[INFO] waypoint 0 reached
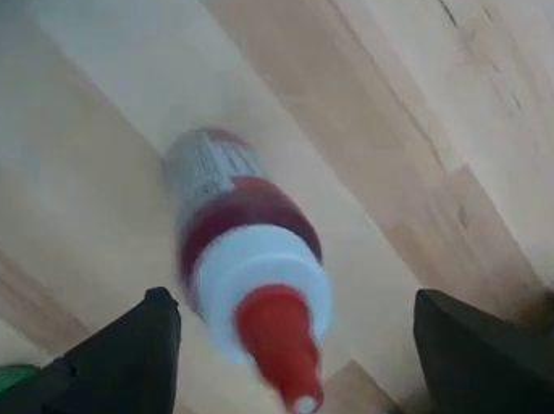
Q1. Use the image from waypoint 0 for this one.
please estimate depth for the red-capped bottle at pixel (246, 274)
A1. I'd say 4.0 in.

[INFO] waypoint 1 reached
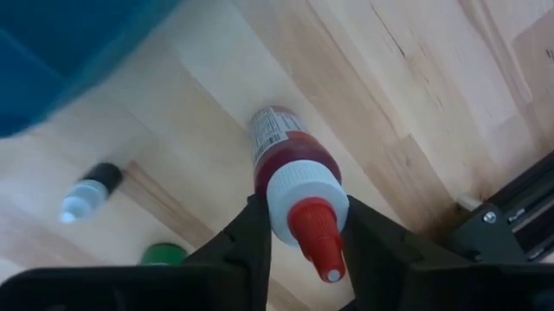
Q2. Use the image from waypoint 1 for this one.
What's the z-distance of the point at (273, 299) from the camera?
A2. Looks like 9.5 in.

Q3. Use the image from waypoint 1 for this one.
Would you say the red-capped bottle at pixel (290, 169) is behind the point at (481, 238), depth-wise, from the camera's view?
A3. no

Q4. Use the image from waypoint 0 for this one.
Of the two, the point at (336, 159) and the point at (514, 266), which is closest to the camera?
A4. The point at (336, 159) is the nearer one.

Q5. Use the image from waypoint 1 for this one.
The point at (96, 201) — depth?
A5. Roughly 5.9 in.

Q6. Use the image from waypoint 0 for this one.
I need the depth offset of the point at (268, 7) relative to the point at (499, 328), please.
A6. The gap is 3.6 in.

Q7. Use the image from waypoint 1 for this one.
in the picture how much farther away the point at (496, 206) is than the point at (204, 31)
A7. by 2.0 in

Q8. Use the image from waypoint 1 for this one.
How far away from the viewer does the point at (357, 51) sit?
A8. Looks like 7.0 in.

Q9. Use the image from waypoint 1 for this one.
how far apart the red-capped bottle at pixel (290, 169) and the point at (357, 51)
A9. Close to 4.6 in.

